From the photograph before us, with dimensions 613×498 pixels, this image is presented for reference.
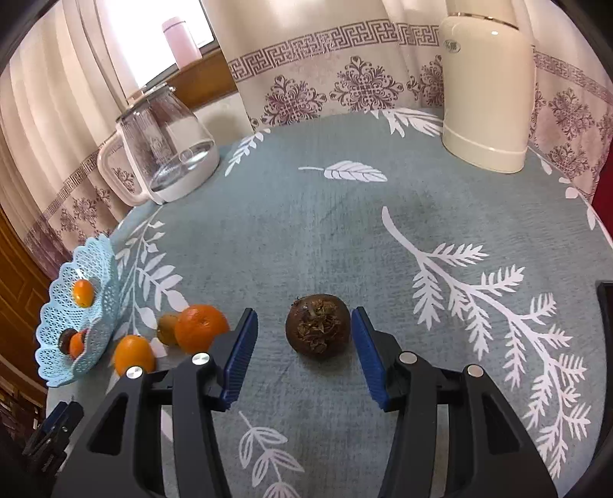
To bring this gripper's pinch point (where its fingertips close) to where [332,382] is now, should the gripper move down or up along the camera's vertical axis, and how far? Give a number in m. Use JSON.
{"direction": "down", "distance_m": 0.039}

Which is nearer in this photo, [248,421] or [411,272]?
[248,421]

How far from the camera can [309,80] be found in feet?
1.24

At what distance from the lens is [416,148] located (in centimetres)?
25.4

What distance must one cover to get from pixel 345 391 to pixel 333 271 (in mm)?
86

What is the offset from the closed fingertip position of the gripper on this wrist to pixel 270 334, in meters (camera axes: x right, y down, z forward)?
(-0.024, 0.019, 0.025)

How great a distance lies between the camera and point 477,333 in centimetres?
11.0

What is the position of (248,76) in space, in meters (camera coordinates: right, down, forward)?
(-0.104, -0.328, 0.340)

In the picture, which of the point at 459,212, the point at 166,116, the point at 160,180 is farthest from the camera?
the point at 160,180

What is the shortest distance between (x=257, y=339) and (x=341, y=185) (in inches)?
6.50

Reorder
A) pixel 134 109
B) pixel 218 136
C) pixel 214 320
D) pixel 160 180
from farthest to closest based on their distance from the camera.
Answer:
1. pixel 218 136
2. pixel 160 180
3. pixel 134 109
4. pixel 214 320

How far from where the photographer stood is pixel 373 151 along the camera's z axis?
0.870ft

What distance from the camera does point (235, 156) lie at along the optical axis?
37.4 cm

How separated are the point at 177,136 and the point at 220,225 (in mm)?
222

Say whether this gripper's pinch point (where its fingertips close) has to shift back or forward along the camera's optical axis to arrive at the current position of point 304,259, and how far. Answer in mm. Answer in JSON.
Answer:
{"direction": "forward", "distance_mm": 57}

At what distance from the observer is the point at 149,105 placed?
0.819 ft

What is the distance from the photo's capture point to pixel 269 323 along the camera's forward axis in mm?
160

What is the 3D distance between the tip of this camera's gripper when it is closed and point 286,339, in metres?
0.03

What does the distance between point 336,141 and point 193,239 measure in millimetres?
228

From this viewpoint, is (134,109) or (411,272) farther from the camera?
(134,109)

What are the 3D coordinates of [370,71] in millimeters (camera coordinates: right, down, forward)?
(123, -339, 332)

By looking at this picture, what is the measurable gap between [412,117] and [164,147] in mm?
416

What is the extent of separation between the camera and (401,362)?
0.07 metres

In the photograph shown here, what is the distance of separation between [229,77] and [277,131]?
7.82 inches

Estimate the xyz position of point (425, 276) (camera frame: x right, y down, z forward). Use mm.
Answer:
(83, 16, 145)

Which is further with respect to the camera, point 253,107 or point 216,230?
point 253,107

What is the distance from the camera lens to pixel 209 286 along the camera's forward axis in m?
0.20
